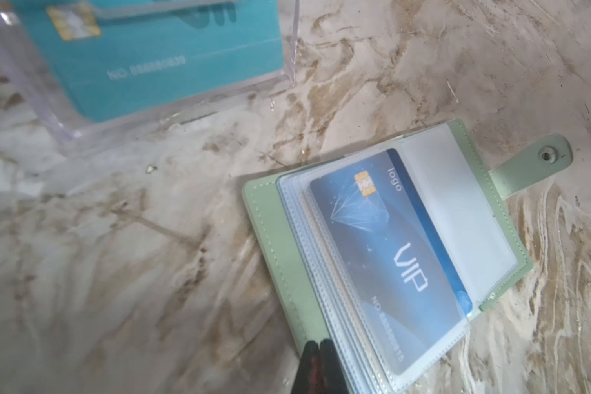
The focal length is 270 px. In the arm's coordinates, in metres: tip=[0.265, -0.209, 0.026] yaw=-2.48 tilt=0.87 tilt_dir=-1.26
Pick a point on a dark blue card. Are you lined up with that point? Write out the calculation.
Dark blue card: pixel (386, 253)
Spot straight below the gripper: (298, 353)
Error right in the image ≈ 0.037 m
Error up in the image ≈ 0.039 m
Image right, in the arm's axes = (cos(yaw), sin(yaw)) = (cos(-2.48), sin(-2.48)) = (-0.789, -0.614)
Image up, in the arm's axes = (-sin(yaw), cos(yaw)) = (0.614, -0.789)
Move = error right · image right + error up · image up = 0.037 · (-0.789, -0.614) + 0.039 · (0.614, -0.789) = (-0.005, -0.053) m
New position = tip + move = (0.265, -0.209) + (-0.005, -0.053) = (0.260, -0.262) m
Distance to move = √((-0.005)² + (-0.053)²) = 0.053 m
Lined up (within 0.02 m)? 0.053 ≥ 0.02, so no
